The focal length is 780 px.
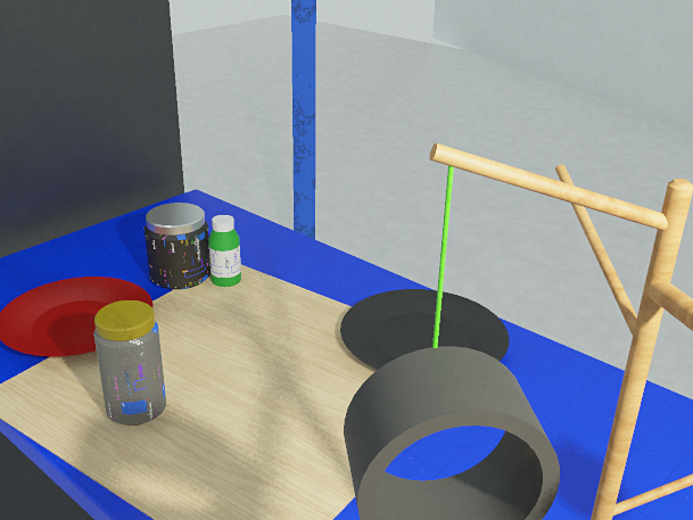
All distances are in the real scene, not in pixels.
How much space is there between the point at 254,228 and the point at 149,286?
0.780ft

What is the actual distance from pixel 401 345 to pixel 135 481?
37.0 cm

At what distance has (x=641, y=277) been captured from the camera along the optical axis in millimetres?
2759

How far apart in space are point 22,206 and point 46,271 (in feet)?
0.510

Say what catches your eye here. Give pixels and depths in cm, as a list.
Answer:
- plate (62, 314): 103.4 cm
- bottle (224, 252): 109.0 cm
- jar (130, 362): 80.1 cm

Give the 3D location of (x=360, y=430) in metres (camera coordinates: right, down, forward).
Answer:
(0.006, 0.078, 0.356)

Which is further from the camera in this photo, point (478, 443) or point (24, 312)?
point (24, 312)

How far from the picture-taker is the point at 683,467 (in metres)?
0.814

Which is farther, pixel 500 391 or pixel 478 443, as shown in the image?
pixel 478 443

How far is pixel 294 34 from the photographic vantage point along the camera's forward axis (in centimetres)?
232.7

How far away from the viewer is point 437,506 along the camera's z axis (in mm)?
393

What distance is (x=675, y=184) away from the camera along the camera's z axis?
0.341 metres

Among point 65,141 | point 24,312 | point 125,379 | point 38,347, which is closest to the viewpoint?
point 125,379

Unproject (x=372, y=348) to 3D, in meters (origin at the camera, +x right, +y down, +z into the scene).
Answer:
(0.032, 0.110, 0.971)

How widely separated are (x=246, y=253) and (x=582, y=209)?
0.820m

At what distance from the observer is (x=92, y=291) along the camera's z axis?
107.7 cm

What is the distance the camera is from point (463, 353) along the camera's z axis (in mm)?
367

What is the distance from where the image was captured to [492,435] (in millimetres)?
850
